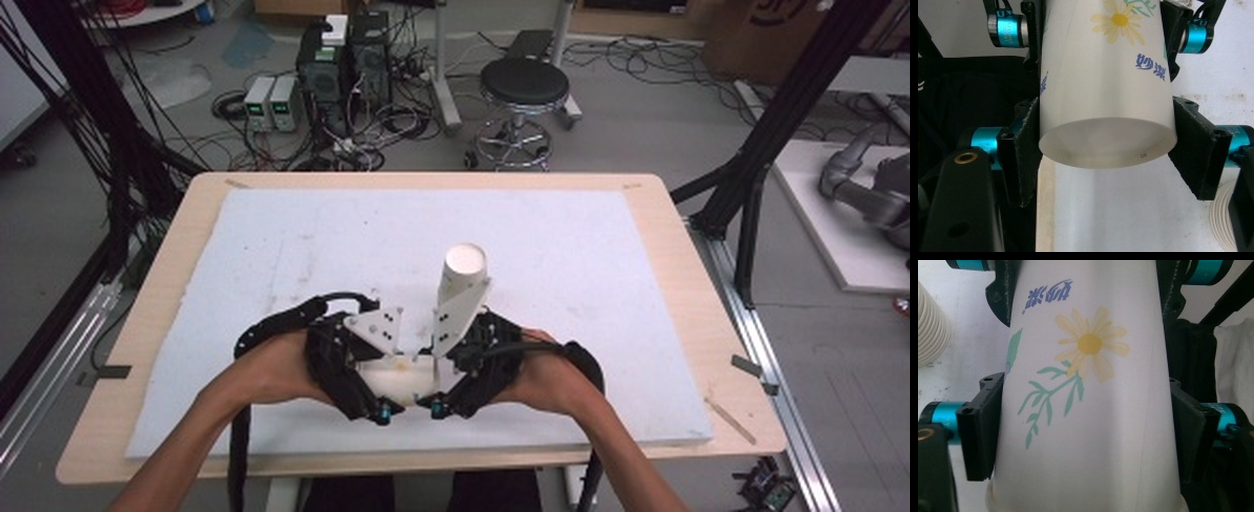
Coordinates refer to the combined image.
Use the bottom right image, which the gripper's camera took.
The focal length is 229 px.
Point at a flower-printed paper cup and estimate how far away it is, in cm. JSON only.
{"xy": [1085, 390], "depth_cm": 6.6}
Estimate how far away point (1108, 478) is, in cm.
6.2
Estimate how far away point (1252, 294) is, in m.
0.49
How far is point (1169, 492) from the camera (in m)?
0.07
